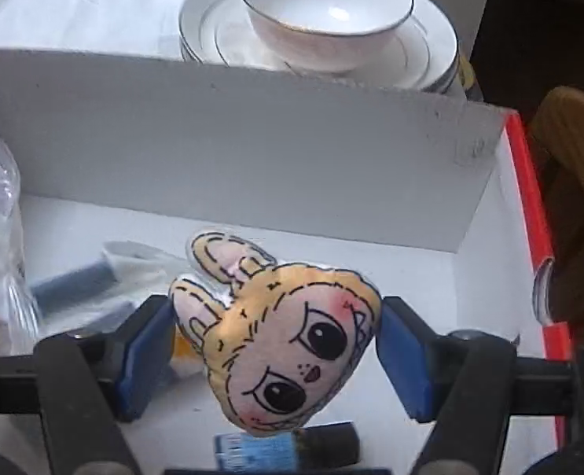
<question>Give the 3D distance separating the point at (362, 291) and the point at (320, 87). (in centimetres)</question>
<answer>14.1cm.</answer>
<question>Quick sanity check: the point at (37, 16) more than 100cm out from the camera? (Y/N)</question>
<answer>N.</answer>
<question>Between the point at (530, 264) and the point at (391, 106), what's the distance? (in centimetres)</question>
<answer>10.0cm.</answer>
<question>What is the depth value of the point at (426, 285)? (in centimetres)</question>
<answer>32.5cm.</answer>
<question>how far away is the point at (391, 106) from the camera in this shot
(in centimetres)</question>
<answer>26.6cm.</answer>
